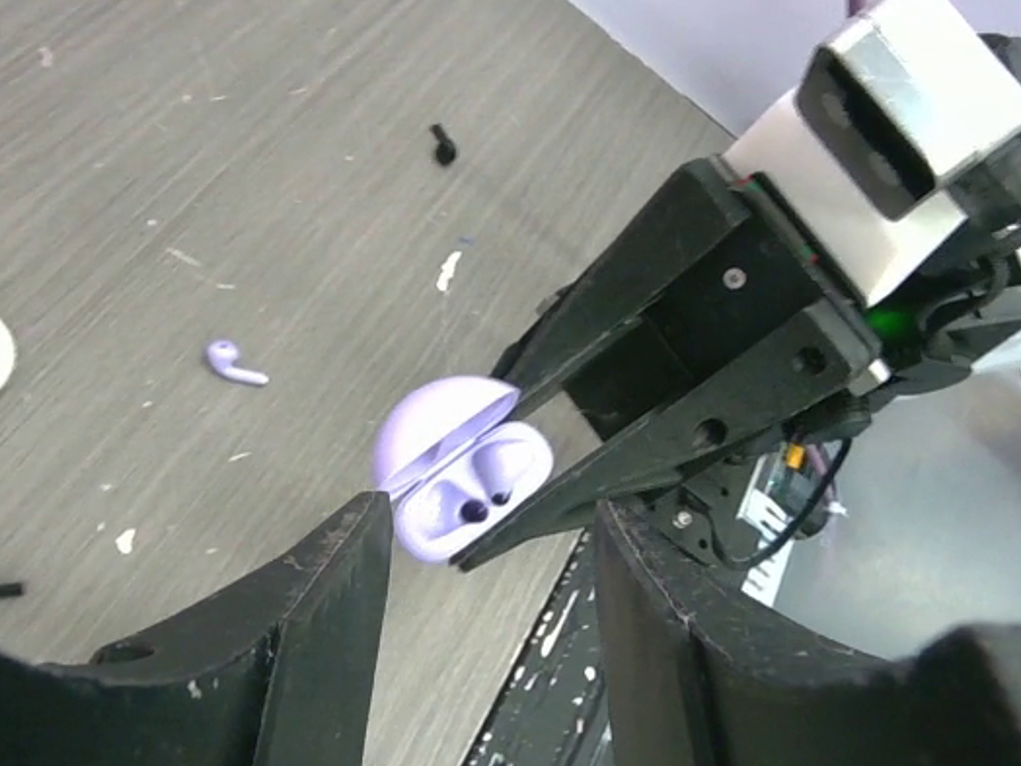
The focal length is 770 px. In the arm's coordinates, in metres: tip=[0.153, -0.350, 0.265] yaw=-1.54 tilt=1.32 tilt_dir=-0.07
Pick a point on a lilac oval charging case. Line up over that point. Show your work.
Lilac oval charging case: pixel (456, 464)
Where the gripper would land: (297, 658)
Offset right in the image ≈ 0.010 m
Offset up in the image ≈ 0.029 m
Image right, in the arm's axes = (cos(yaw), sin(yaw)) = (cos(-1.54), sin(-1.54)) = (0.031, -1.000)
Image up, in the arm's axes = (-sin(yaw), cos(yaw)) = (1.000, 0.031)
Move = offset right × image right + offset up × image up = 0.010 × (0.031, -1.000) + 0.029 × (1.000, 0.031) = (0.029, -0.009) m
Target = tip + move = (0.153, -0.350) + (0.029, -0.009) = (0.182, -0.359) m
Length of the move = √(0.029² + (-0.009)²) = 0.030 m
Lined up before the move (within 0.02 m)? 0.030 ≥ 0.02, so no
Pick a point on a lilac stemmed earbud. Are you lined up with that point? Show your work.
Lilac stemmed earbud: pixel (223, 353)
Where the gripper would land: (297, 658)
Offset right in the image ≈ -0.056 m
Offset up in the image ≈ 0.145 m
Image right, in the arm's axes = (cos(yaw), sin(yaw)) = (cos(-1.54), sin(-1.54)) = (0.031, -1.000)
Image up, in the arm's axes = (-sin(yaw), cos(yaw)) = (1.000, 0.031)
Move = offset right × image right + offset up × image up = -0.056 × (0.031, -1.000) + 0.145 × (1.000, 0.031) = (0.143, 0.060) m
Target = tip + move = (0.153, -0.350) + (0.143, 0.060) = (0.296, -0.290) m
Length of the move = √(0.143² + 0.060²) = 0.155 m
Lined up (within 0.02 m)? 0.155 ≥ 0.02, so no
